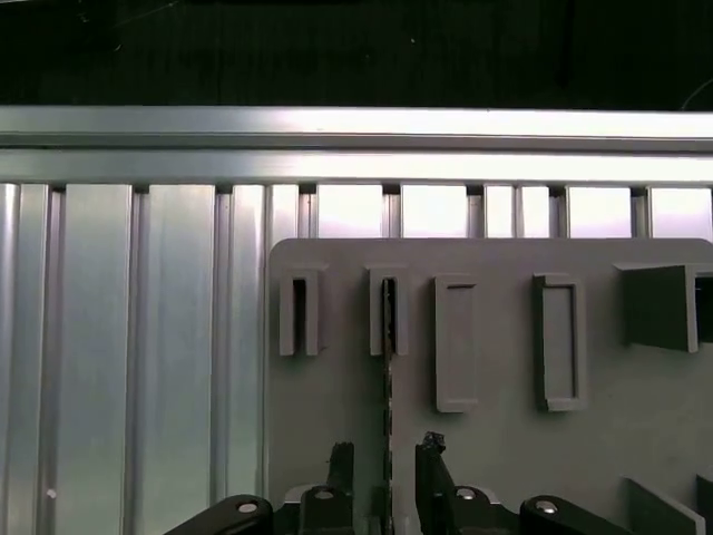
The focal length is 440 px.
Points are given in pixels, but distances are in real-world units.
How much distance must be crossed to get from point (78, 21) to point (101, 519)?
120.6 centimetres

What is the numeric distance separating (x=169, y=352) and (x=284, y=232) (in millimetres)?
77

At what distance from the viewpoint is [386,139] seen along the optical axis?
208 mm

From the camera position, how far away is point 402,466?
19.7cm

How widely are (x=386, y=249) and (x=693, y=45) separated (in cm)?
129.3

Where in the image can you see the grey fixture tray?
(501, 447)

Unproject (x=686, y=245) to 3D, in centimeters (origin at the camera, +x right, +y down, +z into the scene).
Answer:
(15.5, -1.3, 20.4)

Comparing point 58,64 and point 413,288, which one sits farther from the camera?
point 58,64

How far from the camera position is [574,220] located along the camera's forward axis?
0.209 m

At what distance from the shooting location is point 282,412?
19.8 centimetres

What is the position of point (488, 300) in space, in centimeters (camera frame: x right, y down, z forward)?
(6.0, 1.2, 20.0)

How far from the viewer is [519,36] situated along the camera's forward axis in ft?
3.423

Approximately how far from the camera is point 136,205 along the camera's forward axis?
0.681ft

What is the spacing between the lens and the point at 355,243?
201mm

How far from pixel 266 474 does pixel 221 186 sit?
0.135 m

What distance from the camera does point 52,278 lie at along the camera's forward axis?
0.204 m

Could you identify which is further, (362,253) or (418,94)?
(418,94)
